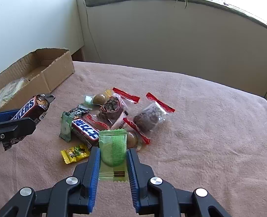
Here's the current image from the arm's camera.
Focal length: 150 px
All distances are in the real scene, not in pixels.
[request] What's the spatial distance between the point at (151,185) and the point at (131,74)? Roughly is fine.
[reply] roughly 0.31m
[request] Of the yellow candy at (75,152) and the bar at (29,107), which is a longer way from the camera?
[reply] the yellow candy
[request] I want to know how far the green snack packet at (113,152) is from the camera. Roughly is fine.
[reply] roughly 0.12m
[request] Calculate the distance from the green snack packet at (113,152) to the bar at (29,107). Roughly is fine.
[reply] roughly 0.10m
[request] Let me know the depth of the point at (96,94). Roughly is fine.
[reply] roughly 0.29m
